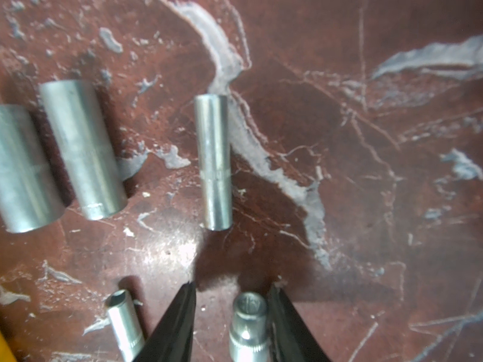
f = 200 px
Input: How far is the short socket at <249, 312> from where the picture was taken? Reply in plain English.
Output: The range from the camera to the short socket at <249, 312> is 0.093 m.
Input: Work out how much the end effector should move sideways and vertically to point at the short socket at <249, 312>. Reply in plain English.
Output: Aiming the tool tip at the short socket at <249, 312> without moving forward requires 0.009 m right and 0.005 m down.
